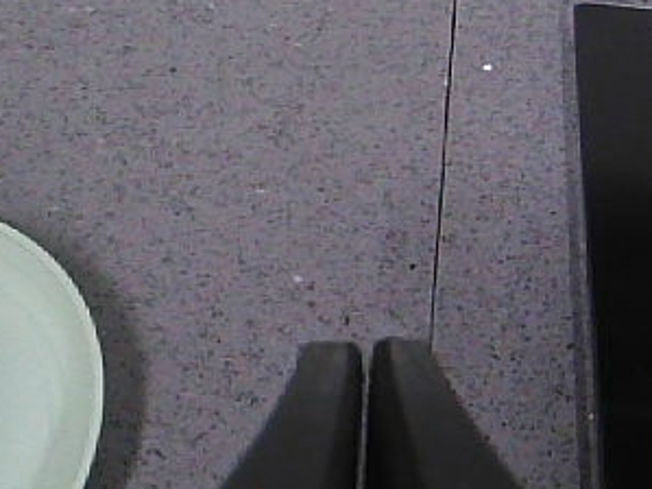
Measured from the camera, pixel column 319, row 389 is 0.104 m away.
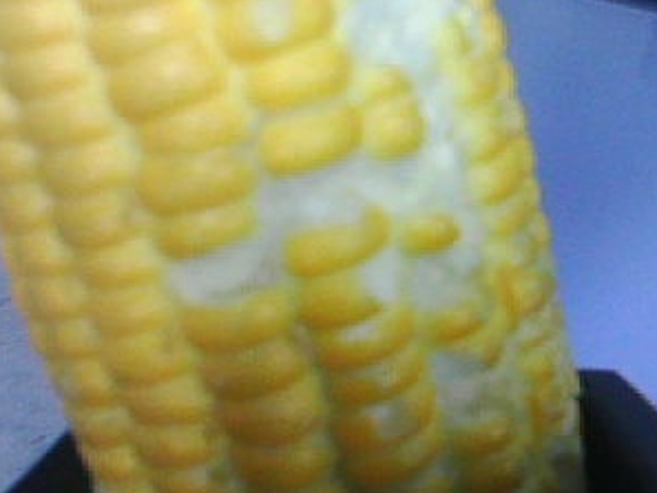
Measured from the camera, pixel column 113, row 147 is 0.078 m away.
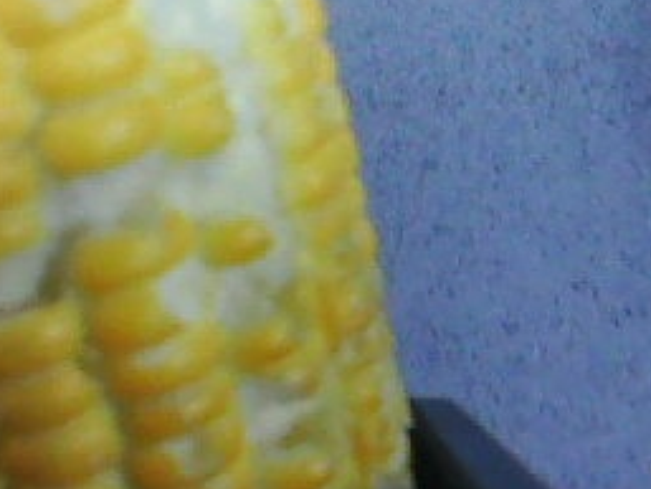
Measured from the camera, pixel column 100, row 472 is 0.083 m away.
